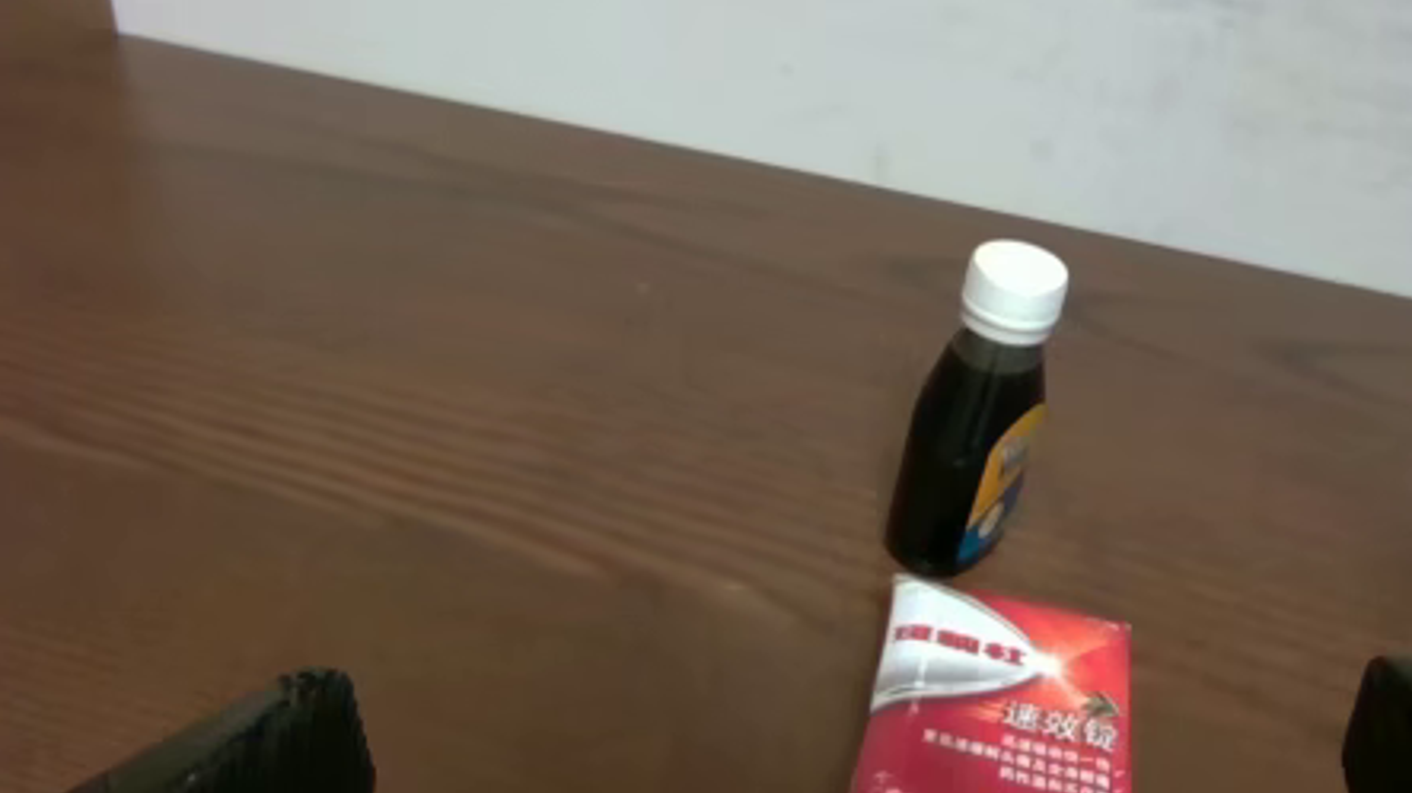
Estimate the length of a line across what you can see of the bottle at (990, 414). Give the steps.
True size ≈ 3.8 cm
Endpoints: (922, 393), (1038, 429)
Apparent size = √((1038 − 922)² + (429 − 393)²) = 121 px
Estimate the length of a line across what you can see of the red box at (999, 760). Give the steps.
True size ≈ 6.5 cm
Endpoints: (867, 732), (1132, 789)
Apparent size = √((1132 − 867)² + (789 − 732)²) = 271 px
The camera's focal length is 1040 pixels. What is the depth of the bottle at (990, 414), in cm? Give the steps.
Distance from the camera = focal length × true size / apparent size = 1040 × 3.8 / 121 = 32.7 cm
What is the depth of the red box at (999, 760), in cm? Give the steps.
Distance from the camera = focal length × true size / apparent size = 1040 × 6.5 / 271 = 24.9 cm
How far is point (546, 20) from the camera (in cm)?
59.0
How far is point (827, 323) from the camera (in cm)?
48.1
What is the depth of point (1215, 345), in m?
0.52
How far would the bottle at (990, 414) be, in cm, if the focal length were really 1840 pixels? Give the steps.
Distance from the camera = focal length × true size / apparent size = 1840 × 3.8 / 121 = 57.8 cm
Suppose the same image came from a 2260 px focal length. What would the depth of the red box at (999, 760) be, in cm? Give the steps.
Distance from the camera = focal length × true size / apparent size = 2260 × 6.5 / 271 = 54.2 cm
